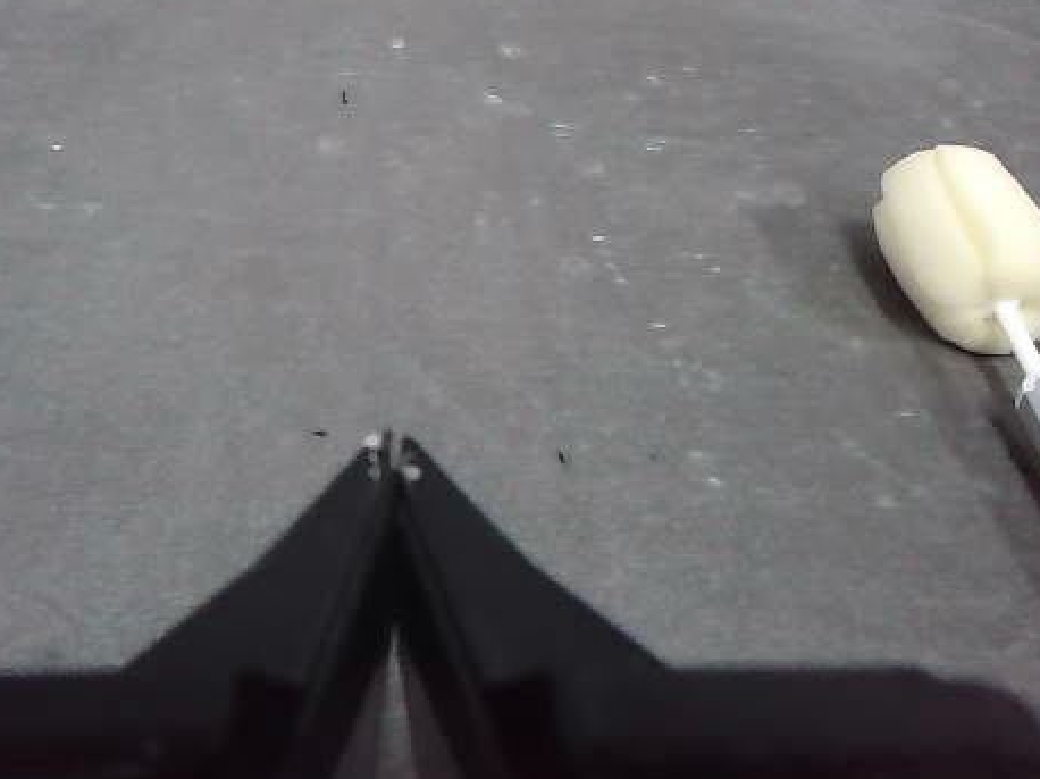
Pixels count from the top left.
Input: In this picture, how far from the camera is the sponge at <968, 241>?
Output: Around 0.361 m.
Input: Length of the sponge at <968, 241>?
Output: Around 0.081 m.
